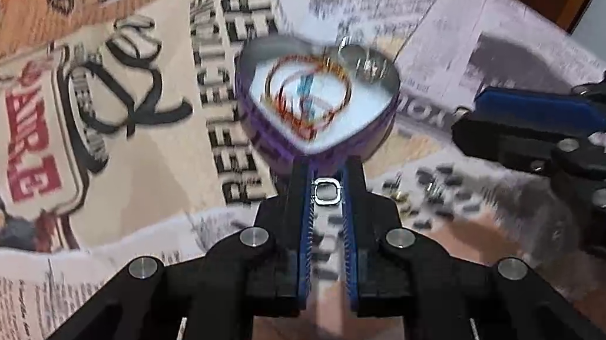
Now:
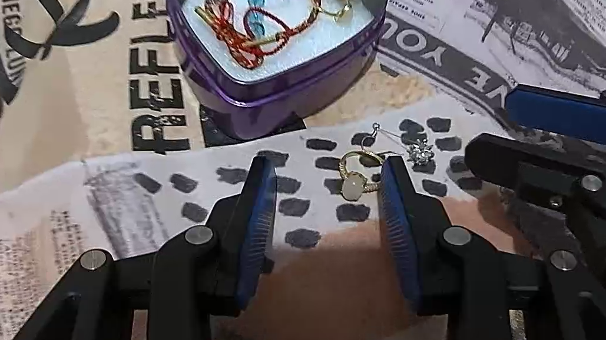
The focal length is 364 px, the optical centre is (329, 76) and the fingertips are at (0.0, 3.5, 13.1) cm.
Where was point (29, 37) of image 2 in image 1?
[103, 117]
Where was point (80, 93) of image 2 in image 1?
[172, 166]
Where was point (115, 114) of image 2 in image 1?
[206, 180]
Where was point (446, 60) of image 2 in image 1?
[446, 121]
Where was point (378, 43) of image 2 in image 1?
[396, 114]
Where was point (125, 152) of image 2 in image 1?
[220, 206]
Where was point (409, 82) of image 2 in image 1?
[420, 141]
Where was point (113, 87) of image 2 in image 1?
[200, 160]
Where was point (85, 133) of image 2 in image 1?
[185, 196]
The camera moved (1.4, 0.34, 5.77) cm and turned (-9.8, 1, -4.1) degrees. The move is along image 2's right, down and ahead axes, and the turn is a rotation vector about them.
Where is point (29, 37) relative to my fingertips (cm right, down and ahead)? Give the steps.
Same point in image 1: (103, 117)
Lens distortion: too large to triangulate
Depth by eye ≈ 16.2 cm
Right of the camera ≈ -18.2 cm
Down from the camera ≈ -2.4 cm
Offset = (right, down, depth) − fingertips = (-18.2, -2.4, 16.2) − (0.0, 3.5, 13.1) = (-18.2, -5.9, 3.1) cm
Between the fingers? no
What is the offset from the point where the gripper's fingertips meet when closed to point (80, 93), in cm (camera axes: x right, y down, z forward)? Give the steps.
Same point in image 1: (172, 166)
Lens distortion: too large to triangulate
Depth by eye ≈ 12.7 cm
Right of the camera ≈ -10.5 cm
Down from the camera ≈ 0.7 cm
Offset = (right, down, depth) − fingertips = (-10.5, 0.7, 12.7) − (0.0, 3.5, 13.1) = (-10.5, -2.8, -0.4) cm
Between the fingers? no
